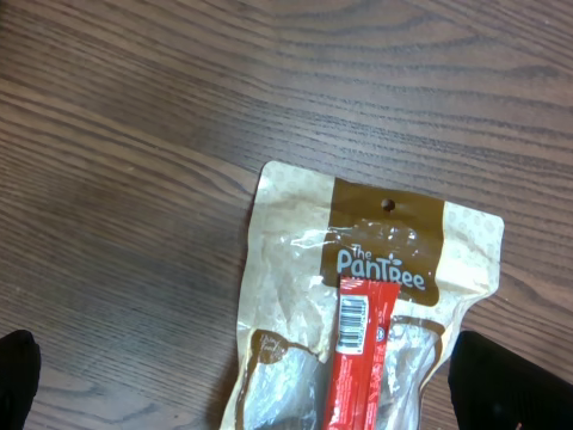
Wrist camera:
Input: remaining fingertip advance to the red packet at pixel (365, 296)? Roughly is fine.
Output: 101 mm.
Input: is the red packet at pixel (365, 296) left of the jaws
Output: No.
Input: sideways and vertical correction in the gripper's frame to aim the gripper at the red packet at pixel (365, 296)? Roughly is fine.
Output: Right: 71 mm / down: 62 mm.
